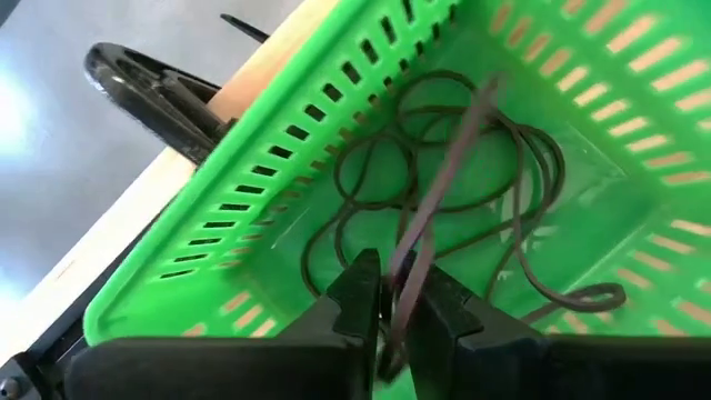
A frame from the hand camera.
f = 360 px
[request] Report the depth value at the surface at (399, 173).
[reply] The camera is 12.8 cm from the surface at (399, 173).
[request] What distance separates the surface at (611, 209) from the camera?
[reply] I'd estimate 11.6 cm.
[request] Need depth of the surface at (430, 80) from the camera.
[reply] Around 12.3 cm.
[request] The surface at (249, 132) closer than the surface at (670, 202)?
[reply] Yes.
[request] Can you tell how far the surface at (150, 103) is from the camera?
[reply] Maybe 10.6 cm.
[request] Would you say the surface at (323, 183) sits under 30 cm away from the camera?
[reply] Yes.
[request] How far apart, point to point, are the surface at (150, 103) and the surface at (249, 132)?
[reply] Close to 4.5 cm.
